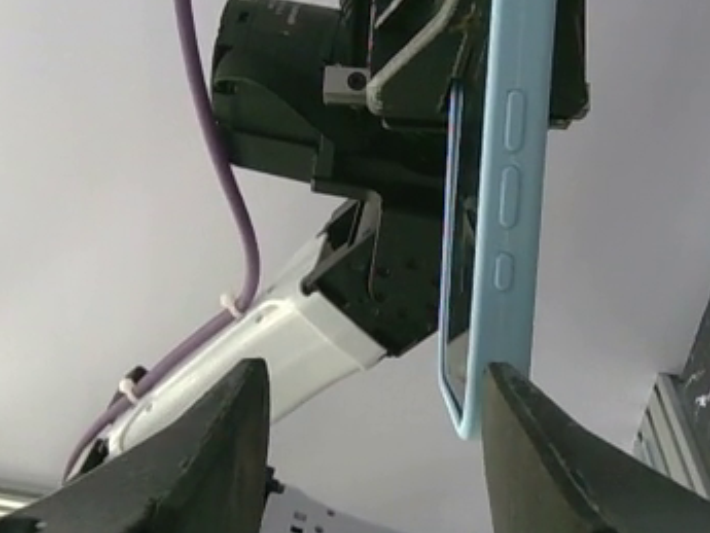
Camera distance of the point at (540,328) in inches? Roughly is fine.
31in
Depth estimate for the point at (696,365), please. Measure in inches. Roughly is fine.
28in
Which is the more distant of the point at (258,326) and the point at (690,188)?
The point at (690,188)
